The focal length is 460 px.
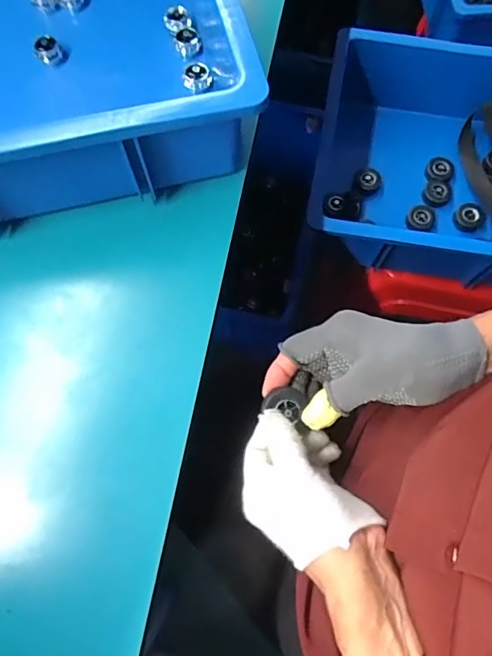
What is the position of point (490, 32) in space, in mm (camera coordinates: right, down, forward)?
(379, -459, 718)

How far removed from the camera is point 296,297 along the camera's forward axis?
81.2 cm

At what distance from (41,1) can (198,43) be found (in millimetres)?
158

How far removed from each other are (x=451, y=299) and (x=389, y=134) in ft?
0.936

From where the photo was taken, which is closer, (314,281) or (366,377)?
(366,377)

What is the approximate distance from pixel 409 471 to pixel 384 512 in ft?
0.112

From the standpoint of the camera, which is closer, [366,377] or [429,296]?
[366,377]

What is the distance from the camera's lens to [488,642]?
216 millimetres

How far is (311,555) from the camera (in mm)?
302

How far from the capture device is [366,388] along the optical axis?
343 millimetres

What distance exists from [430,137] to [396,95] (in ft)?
0.302

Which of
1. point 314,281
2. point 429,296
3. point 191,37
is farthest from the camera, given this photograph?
point 314,281

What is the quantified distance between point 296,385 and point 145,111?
9.26 inches

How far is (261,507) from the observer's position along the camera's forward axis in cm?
34.6

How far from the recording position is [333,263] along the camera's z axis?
784mm

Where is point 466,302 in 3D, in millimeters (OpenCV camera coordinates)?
(302, -35, 634)

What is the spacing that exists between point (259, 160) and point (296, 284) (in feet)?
1.145

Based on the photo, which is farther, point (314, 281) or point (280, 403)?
point (314, 281)

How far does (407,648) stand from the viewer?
28.7 centimetres

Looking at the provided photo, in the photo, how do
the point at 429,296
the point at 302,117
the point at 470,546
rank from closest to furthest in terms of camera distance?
the point at 470,546 < the point at 429,296 < the point at 302,117

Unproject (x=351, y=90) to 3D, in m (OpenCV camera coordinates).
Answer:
(0.155, -0.348, 0.675)

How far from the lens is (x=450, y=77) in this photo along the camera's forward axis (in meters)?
0.636

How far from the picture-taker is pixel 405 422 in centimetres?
36.8
